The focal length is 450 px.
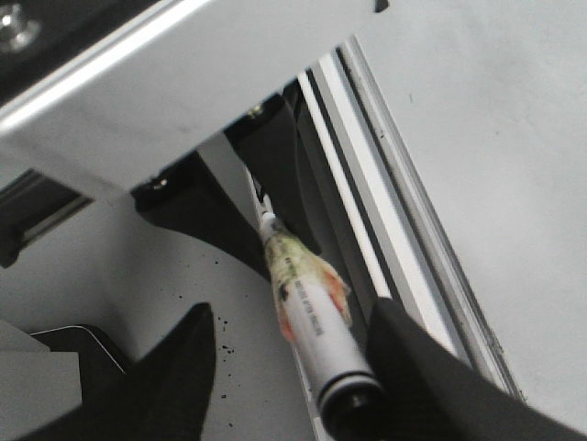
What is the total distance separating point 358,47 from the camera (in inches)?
12.95

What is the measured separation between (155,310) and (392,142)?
35.27 inches

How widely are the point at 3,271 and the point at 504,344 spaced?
43.80 inches

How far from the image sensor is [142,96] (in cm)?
6.8

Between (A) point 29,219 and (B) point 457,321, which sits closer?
(A) point 29,219

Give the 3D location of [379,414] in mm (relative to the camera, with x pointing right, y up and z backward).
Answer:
(16, -40, -89)

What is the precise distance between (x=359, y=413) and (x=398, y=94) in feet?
0.780

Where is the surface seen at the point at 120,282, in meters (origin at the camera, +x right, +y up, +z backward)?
(-0.419, -0.169, -1.072)

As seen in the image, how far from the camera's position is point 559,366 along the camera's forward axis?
202mm

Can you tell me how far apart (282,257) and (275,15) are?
0.307 feet

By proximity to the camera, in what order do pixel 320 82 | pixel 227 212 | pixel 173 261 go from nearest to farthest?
pixel 227 212 < pixel 320 82 < pixel 173 261

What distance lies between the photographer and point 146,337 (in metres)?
1.019

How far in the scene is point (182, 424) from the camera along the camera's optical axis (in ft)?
0.259

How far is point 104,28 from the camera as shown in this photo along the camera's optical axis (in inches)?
2.39

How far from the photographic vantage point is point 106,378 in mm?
833

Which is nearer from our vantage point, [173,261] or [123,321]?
[123,321]

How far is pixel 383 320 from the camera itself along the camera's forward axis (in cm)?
9.9

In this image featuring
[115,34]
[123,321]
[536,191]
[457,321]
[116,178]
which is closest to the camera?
[115,34]

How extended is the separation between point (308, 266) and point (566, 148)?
0.394 ft

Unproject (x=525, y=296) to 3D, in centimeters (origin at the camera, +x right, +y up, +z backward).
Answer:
(10.8, -4.0, -21.4)

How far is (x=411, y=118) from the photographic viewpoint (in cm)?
27.9

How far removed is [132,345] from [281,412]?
0.358 metres
